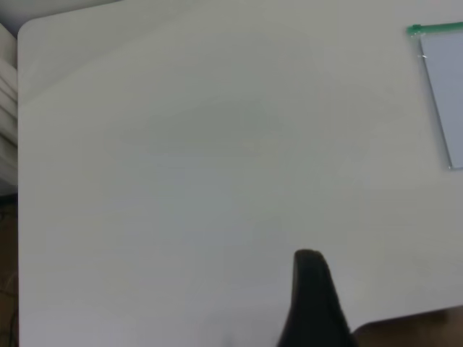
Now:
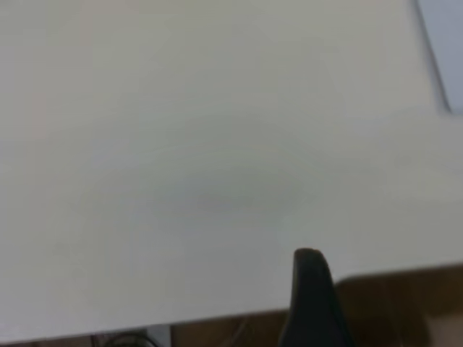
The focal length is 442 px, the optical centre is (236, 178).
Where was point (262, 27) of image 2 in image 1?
[280, 95]
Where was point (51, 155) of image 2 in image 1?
[113, 232]
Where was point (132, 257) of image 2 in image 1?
[190, 319]
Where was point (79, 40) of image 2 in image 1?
[121, 121]
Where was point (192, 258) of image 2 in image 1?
[239, 317]
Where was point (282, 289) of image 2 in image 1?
on the gripper
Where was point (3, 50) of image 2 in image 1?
[56, 135]
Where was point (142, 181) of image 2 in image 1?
[190, 250]
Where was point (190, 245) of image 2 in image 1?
[236, 306]
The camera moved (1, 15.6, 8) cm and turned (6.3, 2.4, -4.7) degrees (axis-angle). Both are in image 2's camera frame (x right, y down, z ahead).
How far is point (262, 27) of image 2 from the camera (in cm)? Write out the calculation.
Same point in image 1: (280, 95)
Lens distortion: small
With the camera's turn undone = (280, 95) rotated by (-6.3, -2.4, 4.7) degrees = (265, 148)
Parallax in y = 148 - 27 = 121 px
Pixels from centre = 148 - 178 = -30 px
Depth = (focal length * move down - pixels from centre * move ahead) / parallax = (442 * 15.6 - (-30) * 8) / 121 = (6895.2 - (-240)) / 121 = 7135.2 / 121 = 59.0 cm
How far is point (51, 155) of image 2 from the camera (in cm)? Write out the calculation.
Same point in image 1: (113, 232)
Lens distortion: small
With the camera's turn undone = (113, 232) rotated by (-6.3, -2.4, 4.7) degrees = (84, 272)
Parallax in y = 272 - 155 = 117 px
Pixels from centre = 272 - 178 = 94 px
Depth = (focal length * move down - pixels from centre * move ahead) / parallax = (442 * 15.6 - 94 * 8) / 117 = (6895.2 - 752) / 117 = 6143.2 / 117 = 52.5 cm
